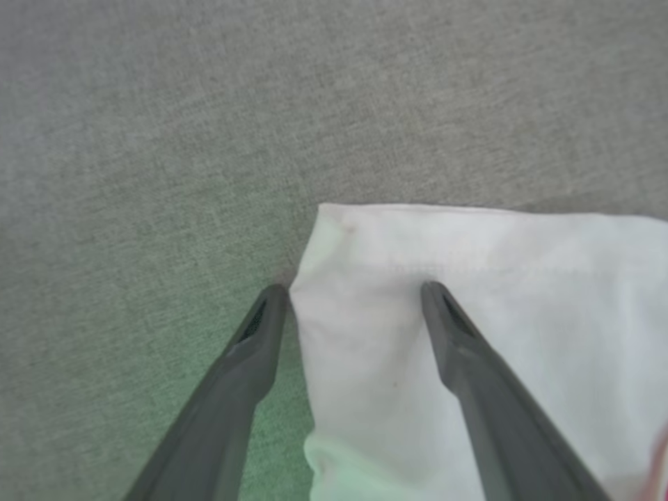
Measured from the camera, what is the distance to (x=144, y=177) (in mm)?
108

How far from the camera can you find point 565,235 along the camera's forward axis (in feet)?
0.328

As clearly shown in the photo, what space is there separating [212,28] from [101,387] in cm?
12.0

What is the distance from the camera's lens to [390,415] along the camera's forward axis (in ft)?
0.340

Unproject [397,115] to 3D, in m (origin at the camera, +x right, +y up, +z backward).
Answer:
(0.019, 0.042, -0.103)

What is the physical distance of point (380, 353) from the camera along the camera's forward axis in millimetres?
103

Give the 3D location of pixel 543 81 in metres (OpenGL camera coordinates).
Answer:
(0.067, 0.054, -0.102)

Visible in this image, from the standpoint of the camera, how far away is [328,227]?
0.339 ft

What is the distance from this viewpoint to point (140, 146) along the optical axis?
0.108 meters

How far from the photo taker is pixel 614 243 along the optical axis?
0.326 feet

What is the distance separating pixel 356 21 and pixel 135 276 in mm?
106

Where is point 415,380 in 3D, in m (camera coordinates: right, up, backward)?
(0.024, -0.039, -0.103)

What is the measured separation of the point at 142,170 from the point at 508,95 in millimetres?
117

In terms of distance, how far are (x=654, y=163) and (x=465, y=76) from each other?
0.226ft

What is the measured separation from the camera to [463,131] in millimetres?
102

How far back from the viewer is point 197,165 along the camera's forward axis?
107 millimetres

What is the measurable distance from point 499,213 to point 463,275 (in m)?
0.023

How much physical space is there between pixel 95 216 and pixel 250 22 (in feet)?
0.257
